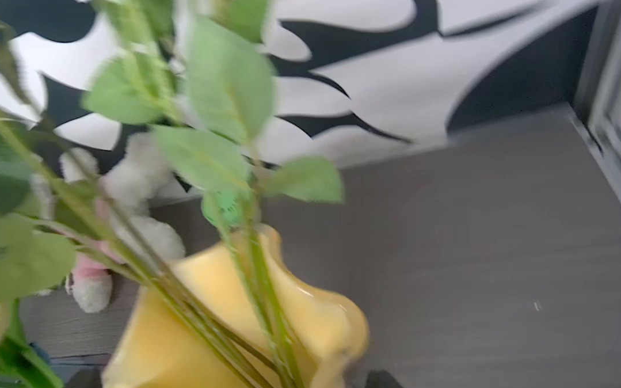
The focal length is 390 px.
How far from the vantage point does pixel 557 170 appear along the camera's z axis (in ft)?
1.487

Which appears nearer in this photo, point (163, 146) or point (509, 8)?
point (163, 146)

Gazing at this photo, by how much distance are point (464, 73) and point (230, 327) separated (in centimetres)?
36.5

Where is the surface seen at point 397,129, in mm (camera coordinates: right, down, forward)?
(105, -78, 511)

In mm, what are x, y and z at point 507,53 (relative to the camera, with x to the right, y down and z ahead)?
(204, -140, 441)

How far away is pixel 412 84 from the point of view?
462 mm

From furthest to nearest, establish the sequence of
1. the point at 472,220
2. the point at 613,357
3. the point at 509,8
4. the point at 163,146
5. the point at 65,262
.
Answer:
the point at 472,220, the point at 509,8, the point at 613,357, the point at 65,262, the point at 163,146

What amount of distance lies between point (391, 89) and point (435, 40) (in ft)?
0.221

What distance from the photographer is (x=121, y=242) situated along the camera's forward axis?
0.689 feet

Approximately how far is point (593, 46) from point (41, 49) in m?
0.598

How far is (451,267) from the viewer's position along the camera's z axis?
1.400 feet

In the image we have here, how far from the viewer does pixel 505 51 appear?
439mm

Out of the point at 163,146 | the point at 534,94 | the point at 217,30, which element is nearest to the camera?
the point at 217,30

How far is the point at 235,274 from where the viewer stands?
235mm

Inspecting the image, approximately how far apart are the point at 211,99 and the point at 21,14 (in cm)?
35.4

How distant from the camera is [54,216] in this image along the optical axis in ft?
0.635

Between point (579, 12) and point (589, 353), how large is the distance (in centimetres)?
29.1

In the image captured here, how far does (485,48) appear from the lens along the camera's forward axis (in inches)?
17.08

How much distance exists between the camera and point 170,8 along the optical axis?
16.4cm

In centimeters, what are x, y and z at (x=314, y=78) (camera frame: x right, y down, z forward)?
(0.1, -12.6, 44.9)

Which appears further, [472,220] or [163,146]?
[472,220]

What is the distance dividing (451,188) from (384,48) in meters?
0.169

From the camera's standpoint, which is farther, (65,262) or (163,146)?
(65,262)
